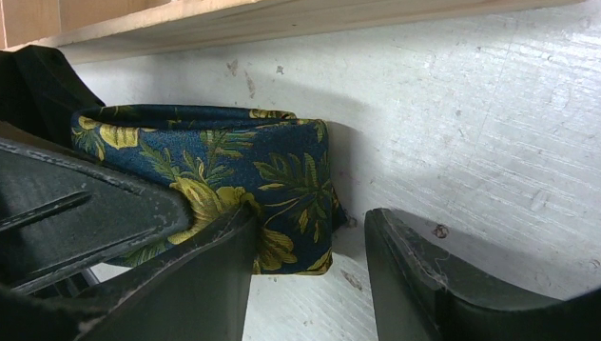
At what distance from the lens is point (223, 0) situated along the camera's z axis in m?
0.120

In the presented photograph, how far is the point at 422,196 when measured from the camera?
0.454ft

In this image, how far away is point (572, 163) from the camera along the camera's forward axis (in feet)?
0.350

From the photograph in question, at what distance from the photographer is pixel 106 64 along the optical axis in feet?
0.968

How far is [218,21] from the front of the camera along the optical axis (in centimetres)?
14.0

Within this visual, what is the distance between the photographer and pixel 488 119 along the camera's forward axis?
12.1 centimetres

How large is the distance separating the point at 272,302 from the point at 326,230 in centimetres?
6.8

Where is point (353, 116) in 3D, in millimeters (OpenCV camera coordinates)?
(20, -20, 154)

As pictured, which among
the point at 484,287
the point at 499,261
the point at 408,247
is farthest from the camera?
the point at 499,261

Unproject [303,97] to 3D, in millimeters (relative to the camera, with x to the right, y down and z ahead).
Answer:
(2, -30, 171)

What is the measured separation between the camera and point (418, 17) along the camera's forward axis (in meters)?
0.123

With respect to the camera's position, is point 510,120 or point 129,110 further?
point 129,110

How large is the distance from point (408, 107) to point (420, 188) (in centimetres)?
2.8

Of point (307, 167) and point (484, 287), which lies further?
point (307, 167)

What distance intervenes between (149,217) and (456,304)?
0.115 metres

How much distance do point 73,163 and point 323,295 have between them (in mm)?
108

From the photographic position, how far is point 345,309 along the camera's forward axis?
168 millimetres

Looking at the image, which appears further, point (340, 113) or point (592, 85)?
point (340, 113)

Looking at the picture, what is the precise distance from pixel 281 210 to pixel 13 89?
0.148 meters

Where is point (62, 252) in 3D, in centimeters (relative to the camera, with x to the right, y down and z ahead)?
(-8.5, 2.9, 15.2)

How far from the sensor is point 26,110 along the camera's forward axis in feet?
0.650

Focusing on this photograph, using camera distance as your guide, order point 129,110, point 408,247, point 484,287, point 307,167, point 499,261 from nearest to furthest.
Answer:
point 484,287, point 408,247, point 499,261, point 307,167, point 129,110

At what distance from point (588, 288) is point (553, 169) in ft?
0.109
